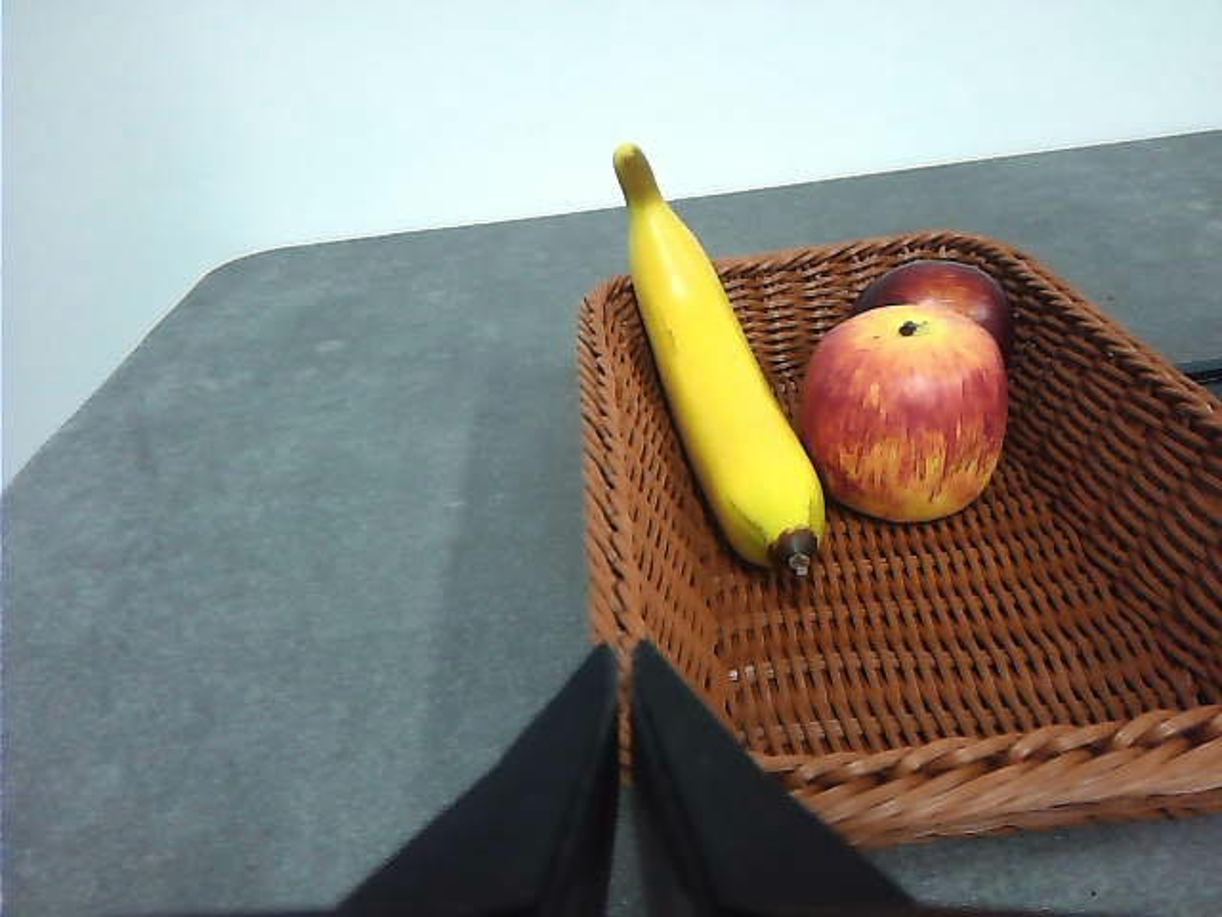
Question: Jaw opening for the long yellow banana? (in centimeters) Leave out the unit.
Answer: 3.8

